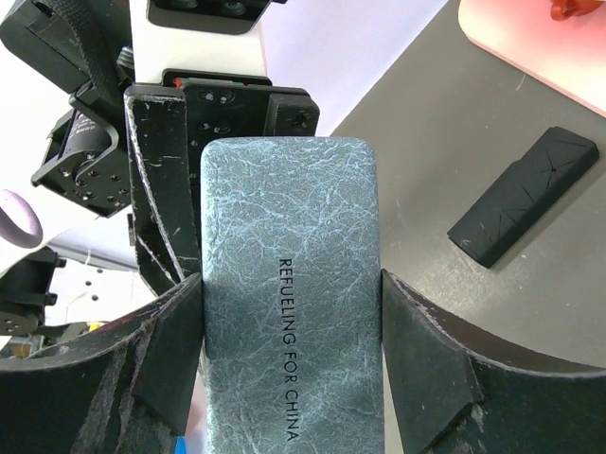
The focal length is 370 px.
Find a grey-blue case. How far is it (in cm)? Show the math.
Position in the image: (294, 366)
Opposite edges: (205, 297), (379, 295)
Size in the image = √((379 - 205)² + (297 - 295)²) = 174 px
Actual size ≈ 6.3 cm
Depth = focal length · actual size / size in the image = 370 · 6.3 / 174 = 13.4 cm
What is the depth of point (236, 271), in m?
0.13
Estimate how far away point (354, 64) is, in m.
0.69
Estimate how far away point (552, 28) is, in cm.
43.1
